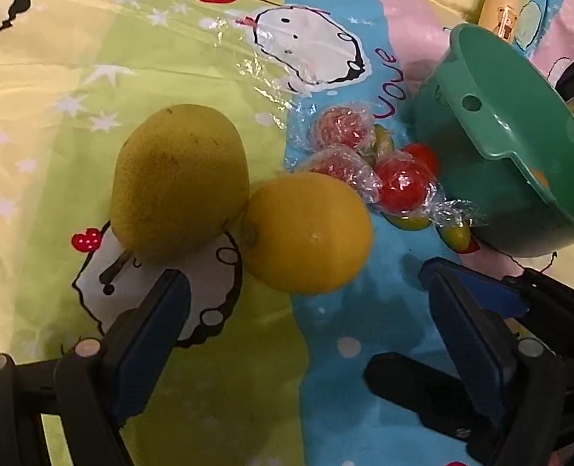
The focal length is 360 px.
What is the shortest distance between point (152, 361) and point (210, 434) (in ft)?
0.175

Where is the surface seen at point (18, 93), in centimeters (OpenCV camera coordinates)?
(-14.4, -6.5, 13.9)

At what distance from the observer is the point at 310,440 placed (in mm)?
133

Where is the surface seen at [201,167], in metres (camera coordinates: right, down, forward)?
(-0.030, -0.022, 0.120)

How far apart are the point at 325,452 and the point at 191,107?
0.498 ft

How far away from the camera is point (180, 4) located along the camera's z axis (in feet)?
0.698

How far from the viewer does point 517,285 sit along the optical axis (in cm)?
15.1

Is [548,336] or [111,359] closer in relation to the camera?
[111,359]

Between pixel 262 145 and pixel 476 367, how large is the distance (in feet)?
0.510

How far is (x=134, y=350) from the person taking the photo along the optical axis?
0.081 meters

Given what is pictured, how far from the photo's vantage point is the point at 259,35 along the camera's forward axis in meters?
0.232

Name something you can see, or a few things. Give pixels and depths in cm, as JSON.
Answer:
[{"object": "yellow-green pear-shaped fruit", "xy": [180, 181], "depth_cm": 11.6}, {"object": "round yellow citrus", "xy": [308, 233], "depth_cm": 13.1}, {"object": "striped cartoon bedsheet", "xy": [22, 79], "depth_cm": 14.2}, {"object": "basin", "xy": [507, 143], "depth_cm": 16.4}, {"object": "small yellow bottle", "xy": [504, 0], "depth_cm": 41.3}]

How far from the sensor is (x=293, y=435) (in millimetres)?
131

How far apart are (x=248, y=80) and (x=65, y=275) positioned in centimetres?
15.5

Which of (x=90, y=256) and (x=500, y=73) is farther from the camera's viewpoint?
(x=500, y=73)

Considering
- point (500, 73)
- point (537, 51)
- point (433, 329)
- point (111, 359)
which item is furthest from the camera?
point (537, 51)

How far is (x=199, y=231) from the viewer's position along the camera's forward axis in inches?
4.97

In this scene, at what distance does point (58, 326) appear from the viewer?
0.368ft
